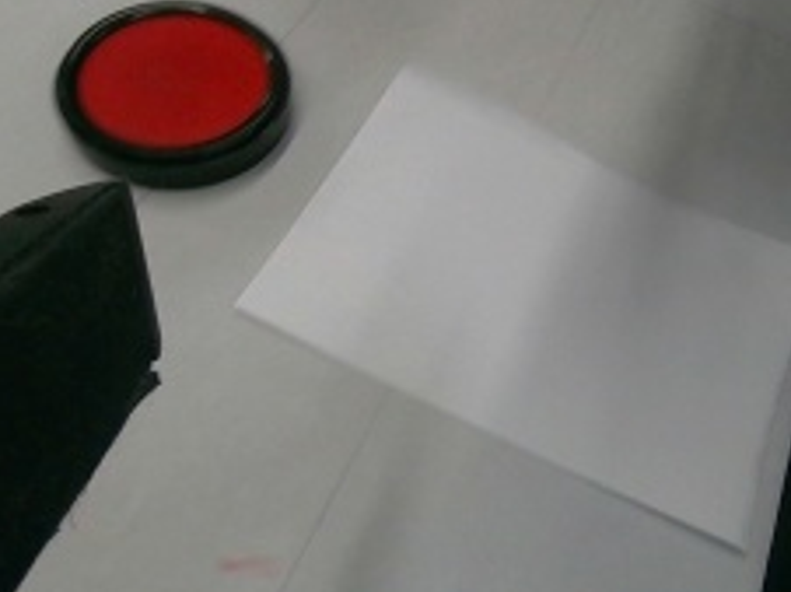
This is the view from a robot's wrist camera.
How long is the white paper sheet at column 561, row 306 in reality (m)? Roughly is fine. Roughly 0.15 meters.
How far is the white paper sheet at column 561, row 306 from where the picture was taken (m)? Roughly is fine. Roughly 0.22 meters.
